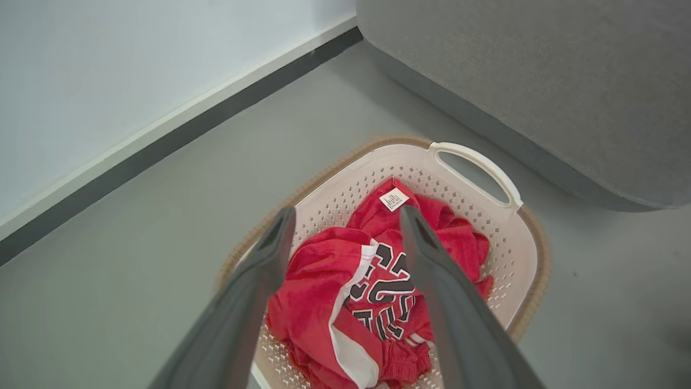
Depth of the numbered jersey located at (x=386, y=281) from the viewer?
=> I'd estimate 299 millimetres.
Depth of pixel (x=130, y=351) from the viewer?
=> I'd estimate 348 millimetres.
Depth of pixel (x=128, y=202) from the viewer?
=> I'd estimate 459 millimetres.
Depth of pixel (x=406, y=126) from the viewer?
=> I'd estimate 505 millimetres.
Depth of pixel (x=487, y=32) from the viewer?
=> I'd estimate 303 millimetres.
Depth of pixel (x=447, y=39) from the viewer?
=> I'd estimate 345 millimetres.
